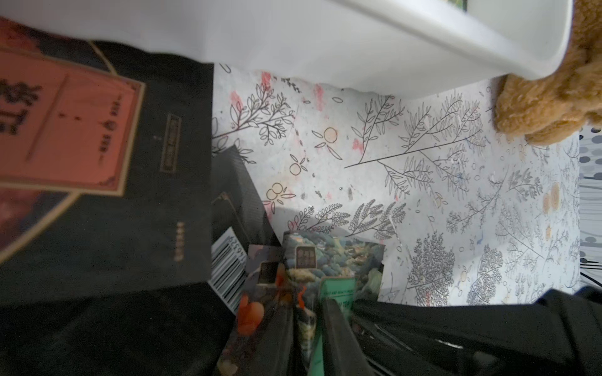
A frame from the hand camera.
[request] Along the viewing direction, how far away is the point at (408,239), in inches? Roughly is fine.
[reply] 6 inches
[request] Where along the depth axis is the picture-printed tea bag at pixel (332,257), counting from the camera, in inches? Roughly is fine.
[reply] 4 inches
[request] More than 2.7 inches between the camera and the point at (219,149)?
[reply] Yes
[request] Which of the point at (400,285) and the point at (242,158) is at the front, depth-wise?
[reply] The point at (242,158)
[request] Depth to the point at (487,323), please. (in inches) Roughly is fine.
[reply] 3 inches
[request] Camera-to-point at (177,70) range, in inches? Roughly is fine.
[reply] 3 inches
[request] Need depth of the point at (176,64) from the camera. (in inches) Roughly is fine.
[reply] 3 inches
